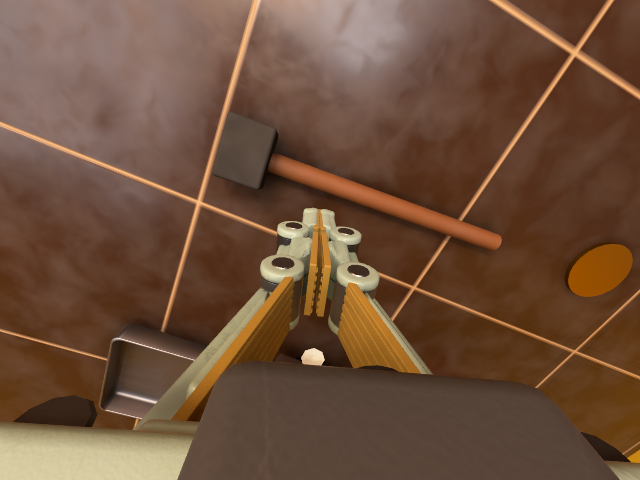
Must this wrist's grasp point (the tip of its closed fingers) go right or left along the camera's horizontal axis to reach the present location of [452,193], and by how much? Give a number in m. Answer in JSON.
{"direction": "right", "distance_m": 0.134}

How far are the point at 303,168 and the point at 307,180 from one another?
1.1cm

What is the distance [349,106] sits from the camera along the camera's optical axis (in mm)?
237

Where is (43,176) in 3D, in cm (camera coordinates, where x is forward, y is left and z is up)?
(25.5, 26.0, 6.0)

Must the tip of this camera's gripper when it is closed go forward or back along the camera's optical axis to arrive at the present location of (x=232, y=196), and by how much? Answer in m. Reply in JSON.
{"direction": "forward", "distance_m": 0.061}

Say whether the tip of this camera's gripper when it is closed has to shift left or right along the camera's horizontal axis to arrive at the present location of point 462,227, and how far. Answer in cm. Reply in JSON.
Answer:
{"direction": "right", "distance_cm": 14.2}

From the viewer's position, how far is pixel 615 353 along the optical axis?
36.2 cm

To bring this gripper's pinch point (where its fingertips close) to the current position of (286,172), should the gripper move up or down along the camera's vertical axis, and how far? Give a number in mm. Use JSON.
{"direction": "up", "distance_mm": 58}

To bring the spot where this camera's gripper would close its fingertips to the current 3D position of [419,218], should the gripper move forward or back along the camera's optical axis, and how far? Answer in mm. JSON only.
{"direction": "forward", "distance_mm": 56}

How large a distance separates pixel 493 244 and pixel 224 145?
0.883 ft

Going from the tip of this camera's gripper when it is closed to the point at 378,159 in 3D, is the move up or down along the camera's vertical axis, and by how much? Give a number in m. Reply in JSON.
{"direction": "up", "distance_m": 0.074}

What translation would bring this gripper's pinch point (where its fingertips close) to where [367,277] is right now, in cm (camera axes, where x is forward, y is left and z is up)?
(-7.9, -2.4, -1.9)

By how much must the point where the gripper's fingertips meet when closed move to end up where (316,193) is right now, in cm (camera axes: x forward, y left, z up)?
(6.2, 0.1, 4.4)

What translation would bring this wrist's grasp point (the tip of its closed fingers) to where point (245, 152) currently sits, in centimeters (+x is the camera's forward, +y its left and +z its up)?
(1.2, 5.7, 6.8)

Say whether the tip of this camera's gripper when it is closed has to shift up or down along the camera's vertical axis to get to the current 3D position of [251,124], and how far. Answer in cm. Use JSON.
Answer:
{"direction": "up", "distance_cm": 8.9}

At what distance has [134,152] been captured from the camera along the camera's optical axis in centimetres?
24.8

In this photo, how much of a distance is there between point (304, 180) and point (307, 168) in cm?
1.1

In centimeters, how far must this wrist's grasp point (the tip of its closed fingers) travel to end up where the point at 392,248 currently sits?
11.9

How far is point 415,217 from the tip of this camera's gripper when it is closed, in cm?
11.0

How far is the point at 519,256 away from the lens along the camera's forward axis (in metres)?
0.300
